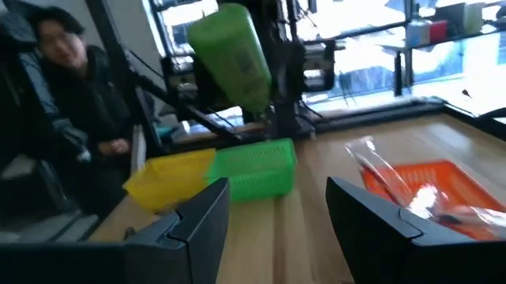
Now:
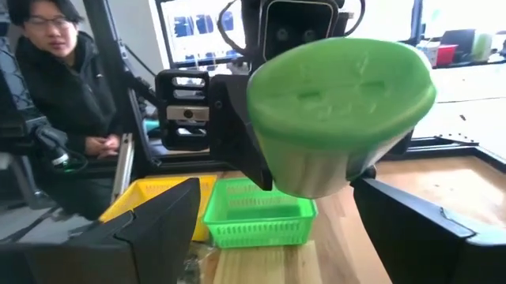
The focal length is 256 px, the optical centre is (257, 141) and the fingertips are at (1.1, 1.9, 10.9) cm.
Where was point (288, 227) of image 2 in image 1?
[274, 178]
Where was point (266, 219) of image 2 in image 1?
[256, 173]
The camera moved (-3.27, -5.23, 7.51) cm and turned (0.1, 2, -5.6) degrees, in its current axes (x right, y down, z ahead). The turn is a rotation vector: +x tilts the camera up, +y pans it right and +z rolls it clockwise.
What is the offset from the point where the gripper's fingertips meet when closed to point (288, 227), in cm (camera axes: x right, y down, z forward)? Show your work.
Same point in image 1: (274, 178)
Lens distortion: small
Without the rotation = (274, 178) rotated by (-0.1, -2, 5.6) degrees = (261, 179)
Parallax in y = 179 - 227 = -48 px
Pixels from centre = 179 - 141 = 38 px
Depth = (focal length · move down - pixels from centre · move ahead) / parallax = (256 · (-5.23) - 38 · 7.51) / (-48) = (-1338.88 - 285.38) / (-48) = -1624.26 / (-48) = 33.8 cm
Right of the camera ≈ 4.0 cm
Down from the camera ≈ 11.5 cm
Offset = (right, down, depth) - fingertips = (4.0, 11.5, 33.8) - (1.1, 1.9, 10.9) = (2.9, 9.6, 22.9) cm
Between the fingers? no
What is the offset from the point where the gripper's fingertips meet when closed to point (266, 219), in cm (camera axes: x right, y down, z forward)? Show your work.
Same point in image 1: (256, 173)
Lens distortion: small
Without the rotation = (256, 173) rotated by (-0.1, -2, 5.6) degrees = (244, 173)
Parallax in y = 173 - 219 = -46 px
Pixels from centre = 173 - 141 = 32 px
Depth = (focal length · move down - pixels from centre · move ahead) / parallax = (256 · (-5.23) - 32 · 7.51) / (-46) = (-1338.88 - 240.32) / (-46) = -1579.2 / (-46) = 34.3 cm
Right of the camera = (x - centre x) · depth / focal length = (266 - 257) · 34.3 / 256 = 1.2 cm
Down from the camera = (y - centre y) · depth / focal length = (219 - 141) · 34.3 / 256 = 10.5 cm
Offset = (right, down, depth) - fingertips = (1.2, 10.5, 34.3) - (1.1, 1.9, 10.9) = (0.1, 8.6, 23.4) cm
Between the fingers? no
